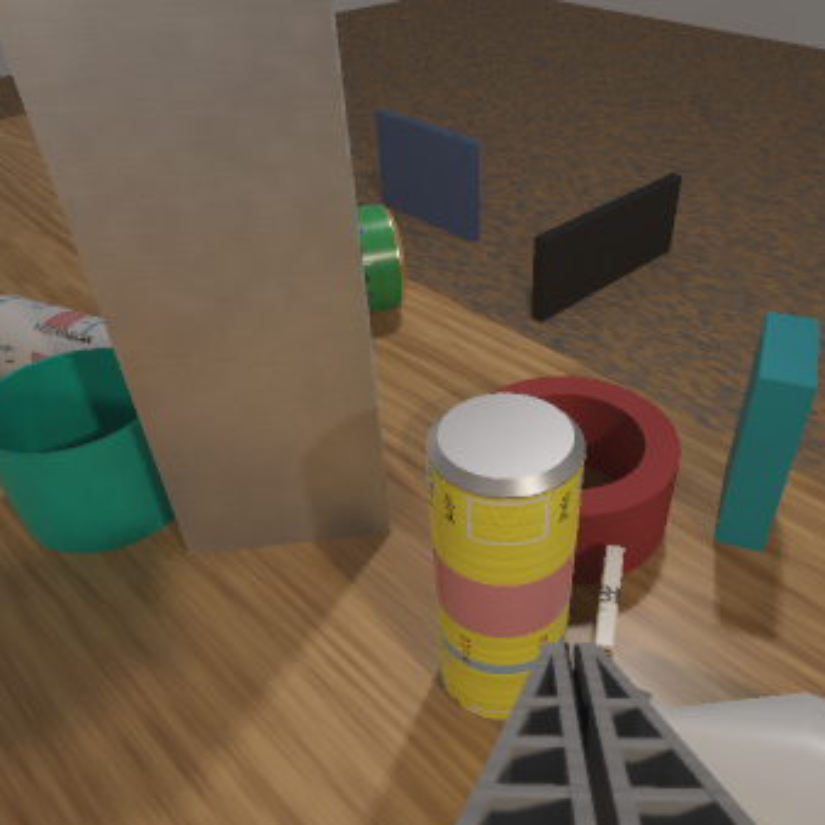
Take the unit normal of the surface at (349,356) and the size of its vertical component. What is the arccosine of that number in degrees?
90
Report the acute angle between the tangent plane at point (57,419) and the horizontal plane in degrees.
88
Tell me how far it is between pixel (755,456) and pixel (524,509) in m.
0.165
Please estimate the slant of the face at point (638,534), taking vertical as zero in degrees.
0
